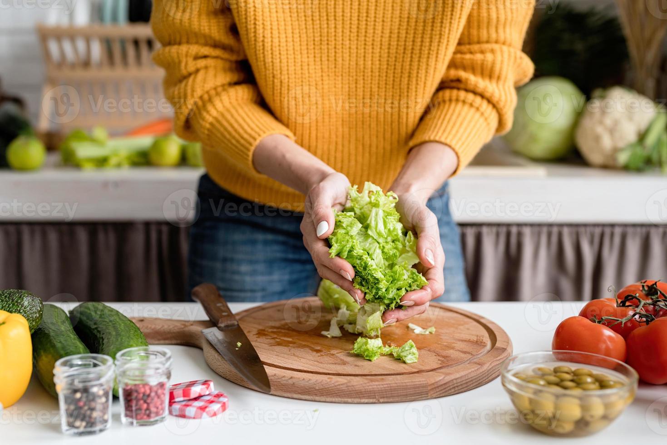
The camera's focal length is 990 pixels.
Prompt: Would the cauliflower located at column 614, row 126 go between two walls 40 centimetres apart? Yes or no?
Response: Yes

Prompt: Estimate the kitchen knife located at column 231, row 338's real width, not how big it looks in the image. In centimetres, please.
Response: Roughly 4.0 centimetres.

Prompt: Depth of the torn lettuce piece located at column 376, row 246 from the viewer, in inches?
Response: Its depth is about 47.6 inches.

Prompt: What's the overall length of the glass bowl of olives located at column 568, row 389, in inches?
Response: I'd put the glass bowl of olives located at column 568, row 389 at 5.1 inches.

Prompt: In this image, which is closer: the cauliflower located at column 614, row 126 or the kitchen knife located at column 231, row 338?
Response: The closer one is the kitchen knife.

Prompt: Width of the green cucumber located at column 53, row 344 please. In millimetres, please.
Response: Around 63 millimetres across.

